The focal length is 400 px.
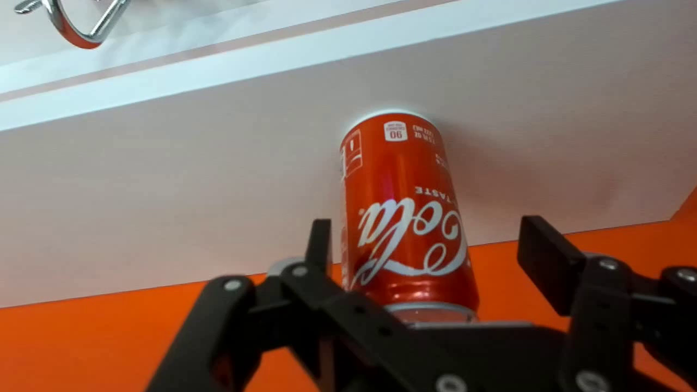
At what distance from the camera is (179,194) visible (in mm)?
255

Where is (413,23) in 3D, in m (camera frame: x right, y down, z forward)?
(0.029, -0.080, 0.183)

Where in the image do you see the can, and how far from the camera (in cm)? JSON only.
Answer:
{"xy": [403, 217], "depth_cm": 16.6}

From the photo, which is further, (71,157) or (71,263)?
(71,263)

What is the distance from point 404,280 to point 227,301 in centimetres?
7.1

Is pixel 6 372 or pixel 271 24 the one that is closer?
pixel 6 372

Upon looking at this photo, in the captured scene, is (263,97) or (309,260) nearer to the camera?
(309,260)

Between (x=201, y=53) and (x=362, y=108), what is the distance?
0.522 meters

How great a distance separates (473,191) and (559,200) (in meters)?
0.068

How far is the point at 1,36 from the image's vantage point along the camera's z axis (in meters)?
0.701

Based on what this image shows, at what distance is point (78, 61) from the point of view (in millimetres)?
684

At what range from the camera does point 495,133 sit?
0.223 m

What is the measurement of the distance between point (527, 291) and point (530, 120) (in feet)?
0.494

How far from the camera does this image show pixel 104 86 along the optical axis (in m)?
0.208

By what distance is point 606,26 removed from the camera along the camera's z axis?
0.173 m

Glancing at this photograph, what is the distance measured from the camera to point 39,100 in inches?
8.38

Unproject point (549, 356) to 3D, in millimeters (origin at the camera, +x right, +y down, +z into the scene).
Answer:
(42, 34, 86)

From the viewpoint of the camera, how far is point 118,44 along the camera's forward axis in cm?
68.6
